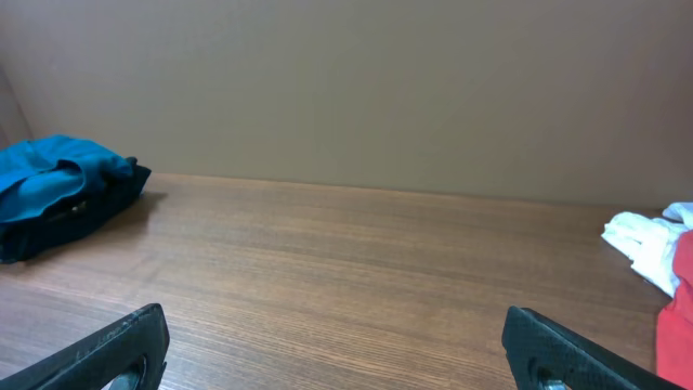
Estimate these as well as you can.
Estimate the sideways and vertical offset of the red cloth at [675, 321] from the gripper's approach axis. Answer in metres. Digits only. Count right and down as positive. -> 0.306, 0.170
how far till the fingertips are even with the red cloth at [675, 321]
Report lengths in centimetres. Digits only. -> 17.6
